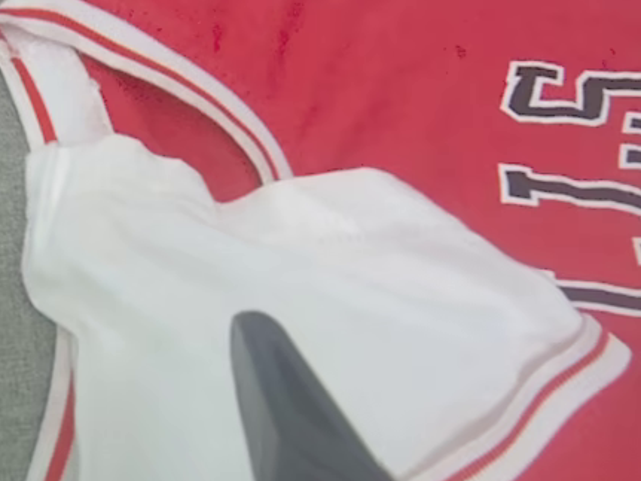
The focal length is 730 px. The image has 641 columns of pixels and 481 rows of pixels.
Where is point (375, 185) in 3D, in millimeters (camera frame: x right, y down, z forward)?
(13, -14, 200)

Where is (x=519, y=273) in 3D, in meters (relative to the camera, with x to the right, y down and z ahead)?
(0.047, 0.008, 0.200)

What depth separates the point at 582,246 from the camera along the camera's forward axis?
9.59 inches

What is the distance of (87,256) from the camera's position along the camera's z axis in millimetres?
166

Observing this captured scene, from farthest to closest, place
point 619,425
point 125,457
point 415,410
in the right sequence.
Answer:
point 619,425 → point 415,410 → point 125,457

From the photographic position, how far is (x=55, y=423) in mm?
164

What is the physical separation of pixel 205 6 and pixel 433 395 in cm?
13.0

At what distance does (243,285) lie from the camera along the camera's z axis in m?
0.172

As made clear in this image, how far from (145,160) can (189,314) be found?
4.3cm

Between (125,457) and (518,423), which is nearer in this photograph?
(125,457)

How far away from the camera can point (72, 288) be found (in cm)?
16.7

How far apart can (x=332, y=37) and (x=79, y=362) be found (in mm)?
133

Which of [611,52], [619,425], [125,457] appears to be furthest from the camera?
[611,52]

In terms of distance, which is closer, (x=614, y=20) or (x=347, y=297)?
(x=347, y=297)

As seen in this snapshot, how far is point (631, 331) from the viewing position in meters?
0.238

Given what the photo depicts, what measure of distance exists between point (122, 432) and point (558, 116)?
17.7 cm

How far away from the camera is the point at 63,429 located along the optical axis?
16.4cm

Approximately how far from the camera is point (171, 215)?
0.173 metres

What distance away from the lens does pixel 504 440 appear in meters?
0.190

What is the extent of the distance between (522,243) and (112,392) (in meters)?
0.133

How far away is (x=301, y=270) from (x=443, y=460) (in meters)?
0.055

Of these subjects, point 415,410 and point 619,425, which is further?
point 619,425

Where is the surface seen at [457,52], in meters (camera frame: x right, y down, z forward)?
(0.042, -0.060, 0.259)
